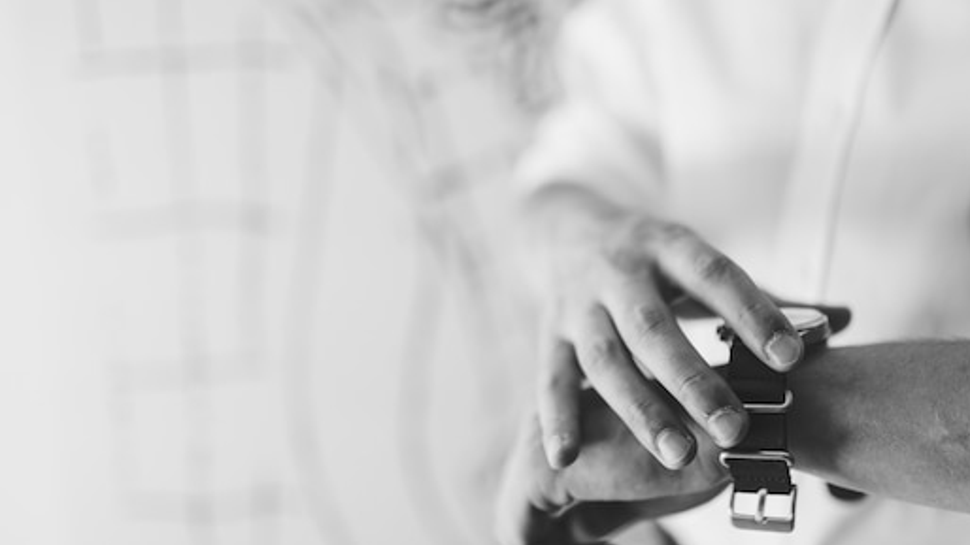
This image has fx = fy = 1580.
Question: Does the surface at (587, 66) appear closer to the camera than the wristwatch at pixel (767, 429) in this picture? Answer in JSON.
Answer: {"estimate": false}

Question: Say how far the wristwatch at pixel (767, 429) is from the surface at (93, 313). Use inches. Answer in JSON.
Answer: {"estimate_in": 20.2}

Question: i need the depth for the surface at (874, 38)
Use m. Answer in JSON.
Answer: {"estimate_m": 0.718}

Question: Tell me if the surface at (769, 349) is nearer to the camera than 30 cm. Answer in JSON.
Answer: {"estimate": false}

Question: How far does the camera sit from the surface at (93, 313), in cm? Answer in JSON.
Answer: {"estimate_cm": 95.2}

